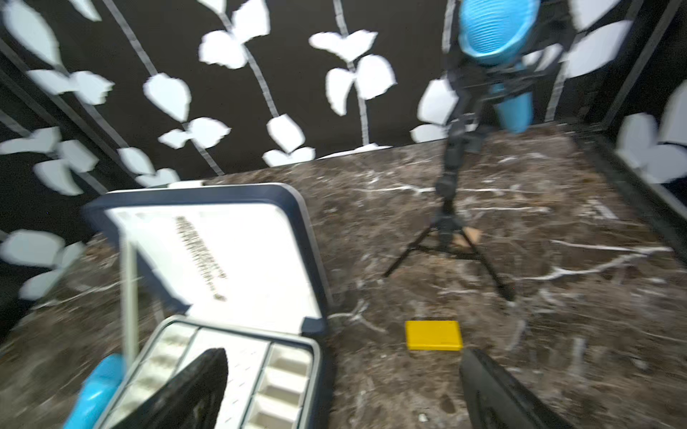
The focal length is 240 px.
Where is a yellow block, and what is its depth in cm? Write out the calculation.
Position in the image: (428, 334)
Endpoints: (406, 335), (460, 335)
Apparent size = 460 - 406 = 54 px
Real size ≈ 6.3 cm
Depth = focal length * real size / apparent size = 240 * 6.3 / 54 = 28.0 cm
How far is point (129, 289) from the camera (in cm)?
27.9
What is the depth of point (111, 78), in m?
0.54
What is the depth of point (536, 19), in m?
0.19
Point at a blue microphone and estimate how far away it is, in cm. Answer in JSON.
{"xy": [497, 23], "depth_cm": 18.1}
